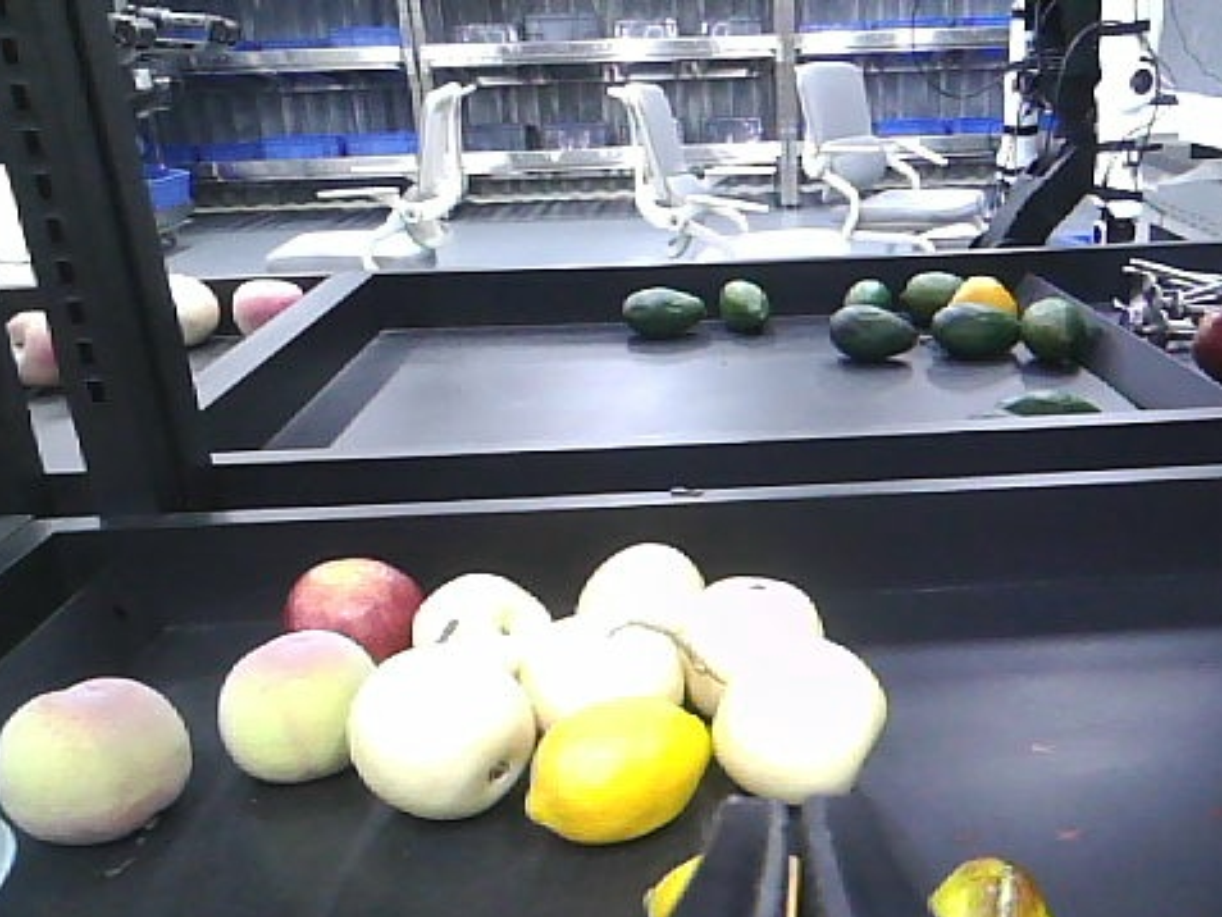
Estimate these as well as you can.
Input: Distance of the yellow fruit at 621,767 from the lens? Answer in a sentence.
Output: Its depth is about 22.6 inches.
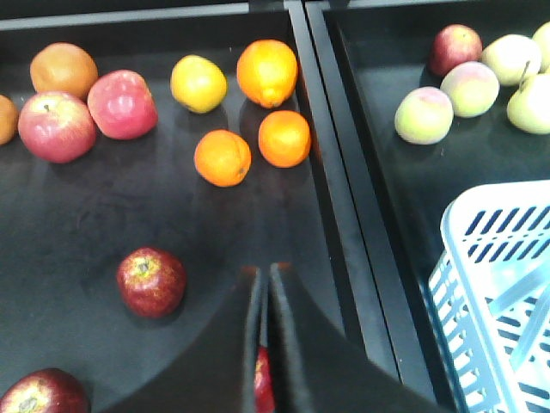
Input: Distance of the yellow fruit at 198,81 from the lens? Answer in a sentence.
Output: Its depth is about 24.0 inches.
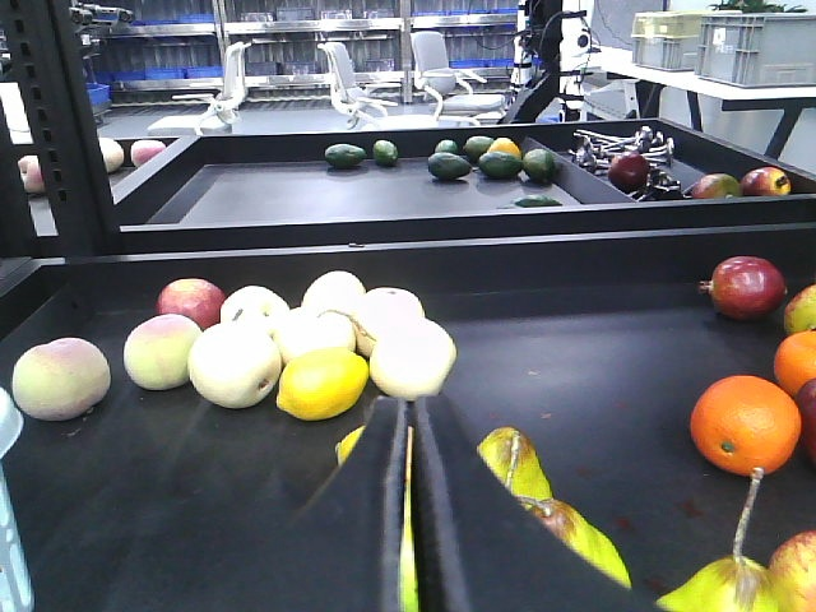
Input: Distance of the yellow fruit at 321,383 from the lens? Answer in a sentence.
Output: Its depth is about 22.6 inches.
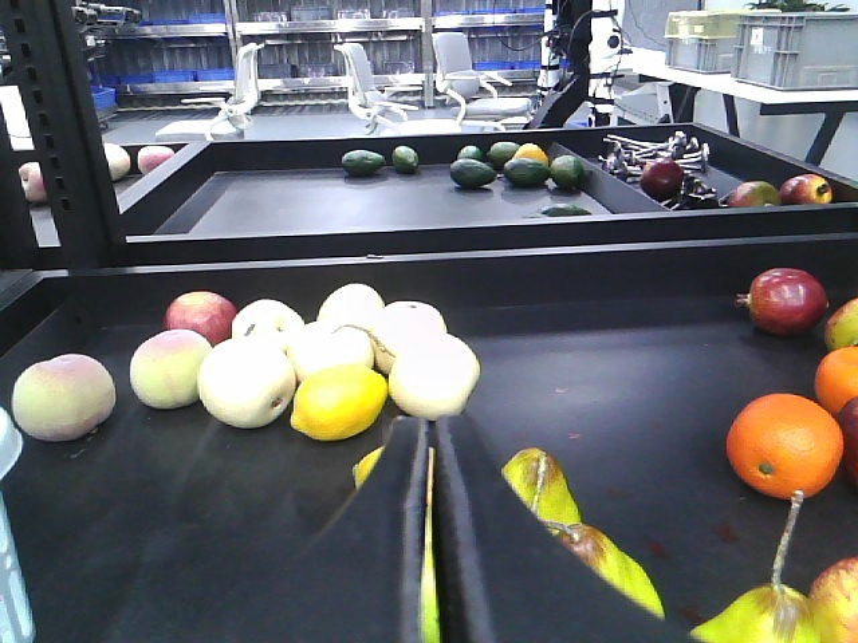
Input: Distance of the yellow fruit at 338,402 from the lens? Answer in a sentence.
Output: Its depth is about 22.6 inches.
